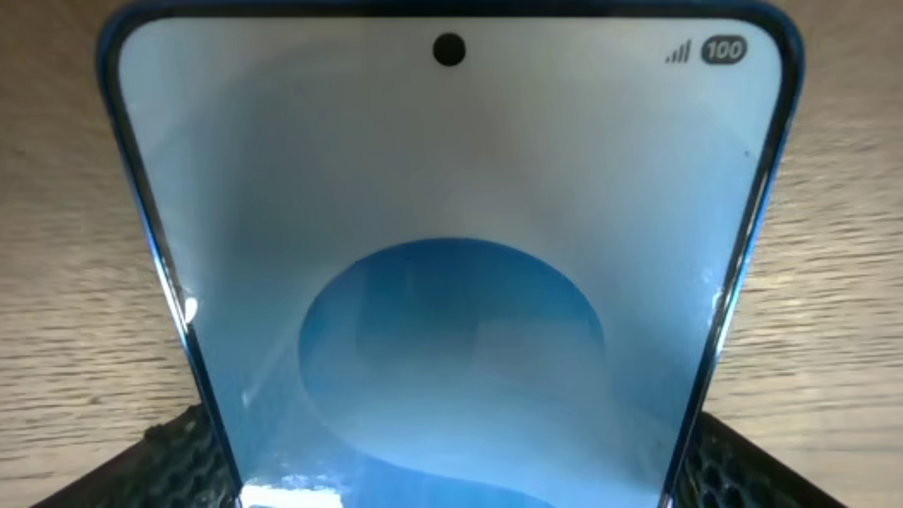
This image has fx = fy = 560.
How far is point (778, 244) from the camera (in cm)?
12.1
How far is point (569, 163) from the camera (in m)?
0.064
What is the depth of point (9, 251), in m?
0.111
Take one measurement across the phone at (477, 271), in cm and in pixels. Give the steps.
Real size ≈ 7.4 cm
Opposite edges: (158, 271), (742, 271)
Size in the image = 742 − 158 = 584 px
